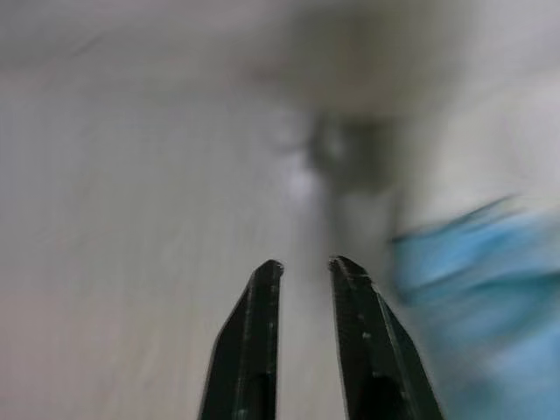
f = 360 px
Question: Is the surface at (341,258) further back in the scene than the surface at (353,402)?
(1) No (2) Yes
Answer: (2)

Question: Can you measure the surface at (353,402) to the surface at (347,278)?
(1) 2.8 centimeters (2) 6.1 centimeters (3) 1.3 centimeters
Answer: (1)

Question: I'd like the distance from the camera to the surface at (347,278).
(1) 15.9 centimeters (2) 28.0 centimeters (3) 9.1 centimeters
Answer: (3)

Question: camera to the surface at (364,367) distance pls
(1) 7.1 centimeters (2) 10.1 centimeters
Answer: (1)

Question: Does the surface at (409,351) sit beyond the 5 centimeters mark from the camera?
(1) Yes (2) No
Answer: (1)

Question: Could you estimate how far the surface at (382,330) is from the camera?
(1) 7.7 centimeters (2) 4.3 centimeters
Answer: (1)

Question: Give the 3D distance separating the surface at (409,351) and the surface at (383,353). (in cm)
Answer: 0.7 centimeters

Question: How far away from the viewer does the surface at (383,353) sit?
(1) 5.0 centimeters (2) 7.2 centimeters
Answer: (2)

